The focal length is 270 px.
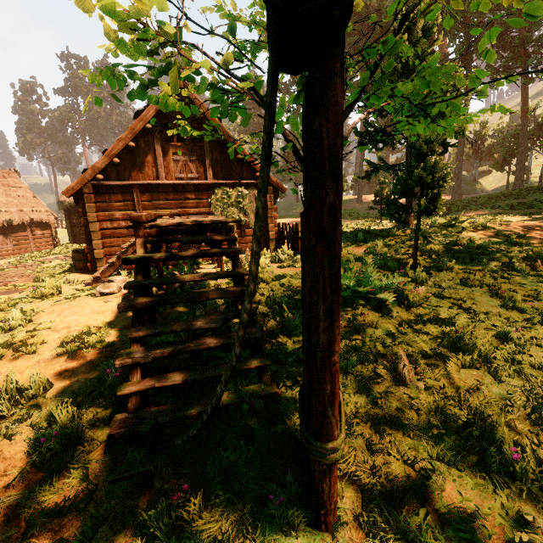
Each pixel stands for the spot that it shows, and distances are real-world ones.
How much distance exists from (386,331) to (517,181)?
30.6 meters

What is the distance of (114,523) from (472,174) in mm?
55854

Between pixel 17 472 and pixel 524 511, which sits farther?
pixel 17 472

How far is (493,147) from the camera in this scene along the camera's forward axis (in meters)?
35.1

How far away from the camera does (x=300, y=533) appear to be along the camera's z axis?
1933 mm

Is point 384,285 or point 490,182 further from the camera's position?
point 490,182

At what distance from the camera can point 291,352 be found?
3.60 metres

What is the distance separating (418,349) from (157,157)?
1214cm

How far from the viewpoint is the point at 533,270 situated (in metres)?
6.93

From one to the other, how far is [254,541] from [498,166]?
3869 cm

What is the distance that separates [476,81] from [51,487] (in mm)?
4948

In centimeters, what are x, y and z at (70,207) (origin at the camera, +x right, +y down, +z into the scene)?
(-1736, -554, 2348)

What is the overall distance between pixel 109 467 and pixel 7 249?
95.8 feet

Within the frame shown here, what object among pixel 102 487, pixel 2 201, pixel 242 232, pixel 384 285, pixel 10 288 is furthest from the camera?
pixel 2 201

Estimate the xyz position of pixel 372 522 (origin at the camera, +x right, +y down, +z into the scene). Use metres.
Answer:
(0.73, 1.80, 1.95)

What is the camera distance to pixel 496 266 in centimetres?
730

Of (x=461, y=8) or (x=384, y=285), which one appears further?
(x=384, y=285)

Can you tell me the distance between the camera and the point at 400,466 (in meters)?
2.23

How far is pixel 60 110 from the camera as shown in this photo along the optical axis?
58.8m

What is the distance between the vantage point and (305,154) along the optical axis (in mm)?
1586

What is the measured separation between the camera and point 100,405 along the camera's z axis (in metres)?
3.35

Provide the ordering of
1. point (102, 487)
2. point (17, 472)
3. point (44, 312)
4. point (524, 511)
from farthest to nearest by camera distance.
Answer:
1. point (44, 312)
2. point (17, 472)
3. point (102, 487)
4. point (524, 511)

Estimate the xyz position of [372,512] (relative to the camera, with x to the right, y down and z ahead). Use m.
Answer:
(0.72, 1.73, 1.95)
